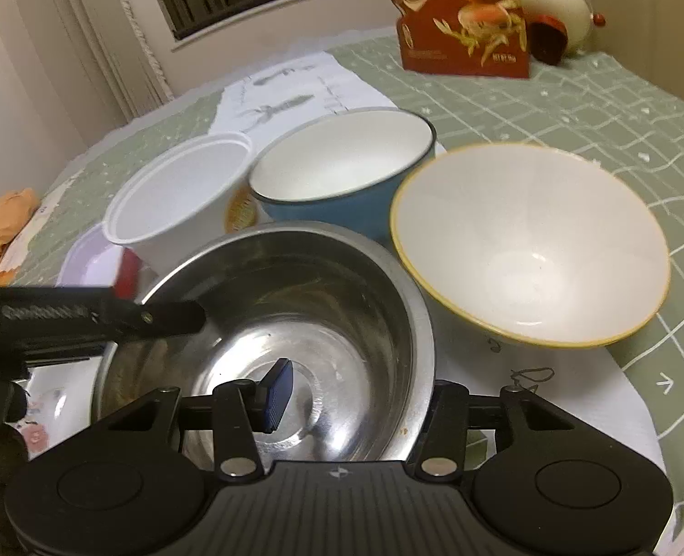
Depth check: which is nearer the camera, point (248, 67) or point (465, 95)?
point (465, 95)
Give a pixel on the yellow-rimmed white bowl, and its distance along the optical axis in cm. If something is missing from the image, reply 'missing'.
(531, 243), 19 cm
Can you see the steel bowl?
Yes.
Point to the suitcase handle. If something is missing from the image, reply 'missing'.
missing
